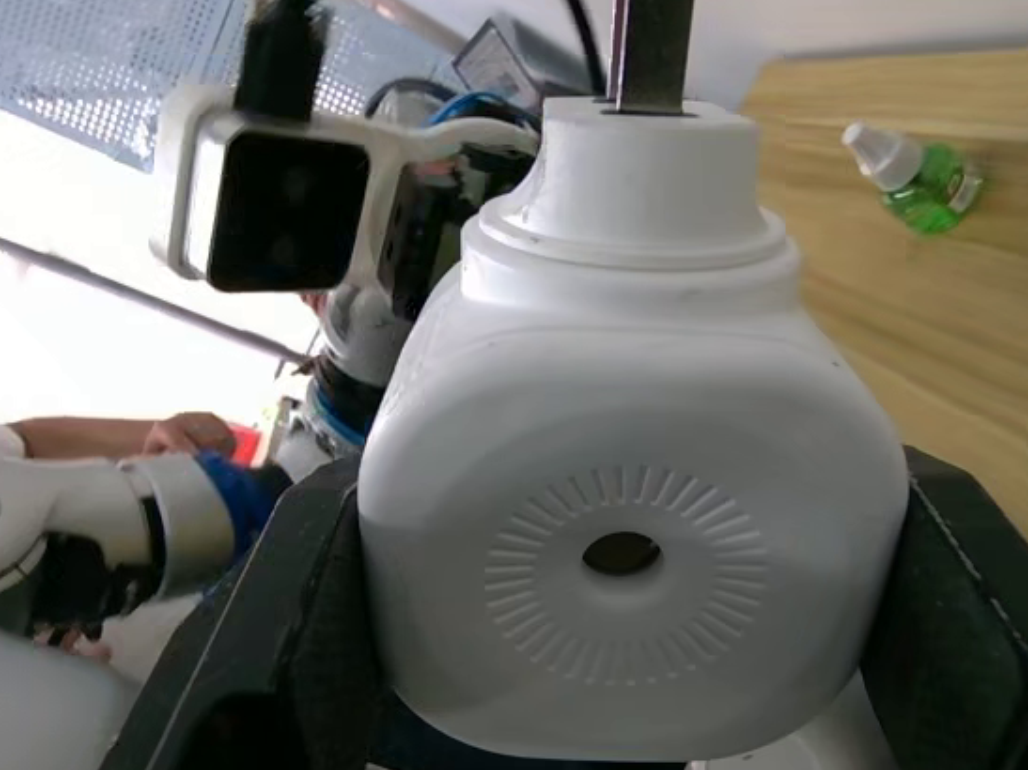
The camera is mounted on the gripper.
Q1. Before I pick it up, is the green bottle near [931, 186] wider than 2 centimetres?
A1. yes

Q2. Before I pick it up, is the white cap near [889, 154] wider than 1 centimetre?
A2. yes

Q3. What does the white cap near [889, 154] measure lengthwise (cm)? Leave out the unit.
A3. 4.5

